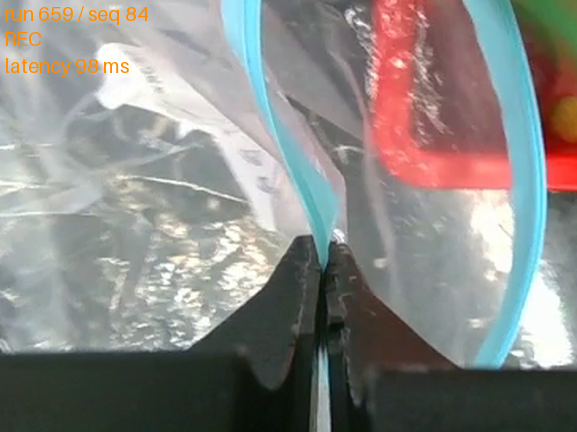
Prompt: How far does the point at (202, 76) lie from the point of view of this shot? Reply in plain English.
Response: Looks like 312 mm.

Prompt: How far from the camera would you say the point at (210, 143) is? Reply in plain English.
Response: I'd say 316 mm.

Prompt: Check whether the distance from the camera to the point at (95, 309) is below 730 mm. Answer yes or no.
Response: Yes.

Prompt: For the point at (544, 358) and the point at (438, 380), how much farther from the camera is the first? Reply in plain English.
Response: Just about 273 mm.

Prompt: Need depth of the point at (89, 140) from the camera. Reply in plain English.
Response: Its depth is about 323 mm.

